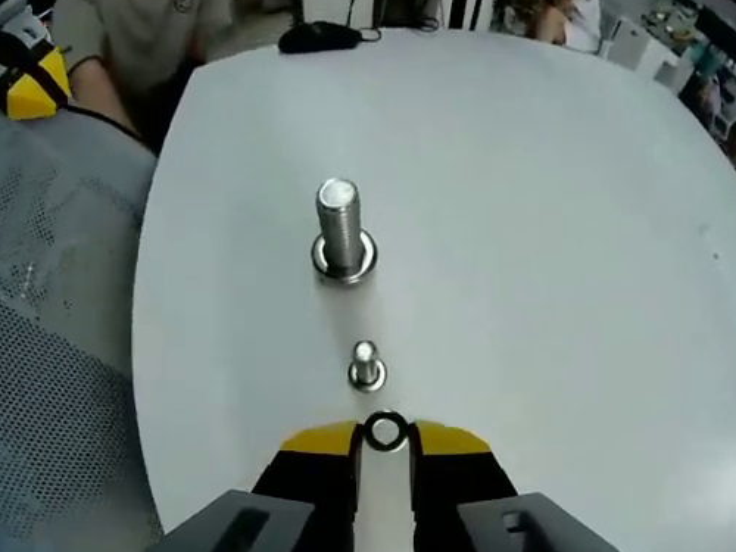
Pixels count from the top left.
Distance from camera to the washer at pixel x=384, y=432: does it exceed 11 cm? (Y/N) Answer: Y
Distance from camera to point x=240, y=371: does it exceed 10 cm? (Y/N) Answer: Y
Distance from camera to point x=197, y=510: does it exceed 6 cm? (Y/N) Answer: Y
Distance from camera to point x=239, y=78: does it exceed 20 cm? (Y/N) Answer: Y
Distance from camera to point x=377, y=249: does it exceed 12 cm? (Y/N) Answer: Y
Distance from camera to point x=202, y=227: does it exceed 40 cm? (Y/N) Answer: N
